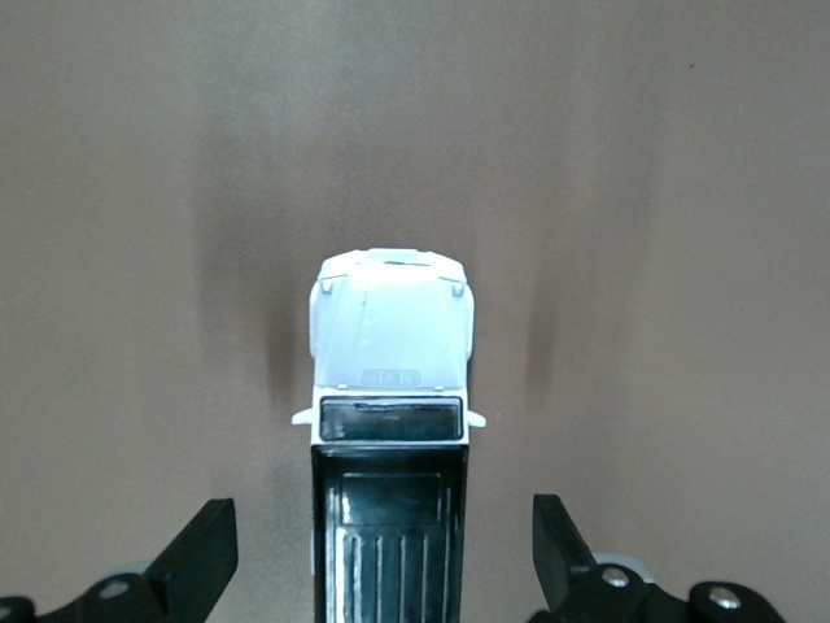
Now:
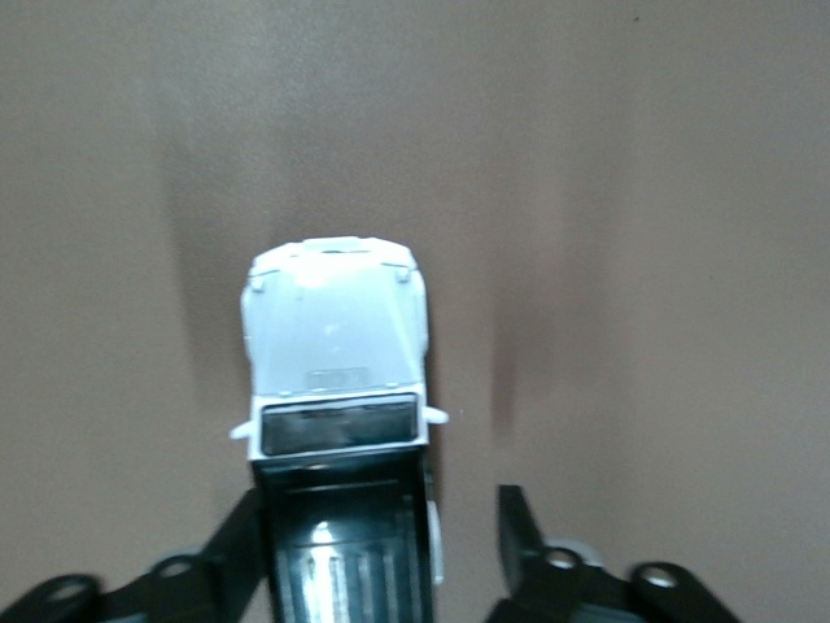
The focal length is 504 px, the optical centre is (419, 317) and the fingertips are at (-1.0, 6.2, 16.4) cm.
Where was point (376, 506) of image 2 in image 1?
[419, 496]
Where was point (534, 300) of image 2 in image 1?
[563, 304]
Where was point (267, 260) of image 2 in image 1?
[334, 264]
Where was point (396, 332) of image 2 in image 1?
[447, 341]
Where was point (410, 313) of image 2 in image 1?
[461, 324]
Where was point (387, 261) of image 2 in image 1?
[444, 275]
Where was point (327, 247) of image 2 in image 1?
[390, 257]
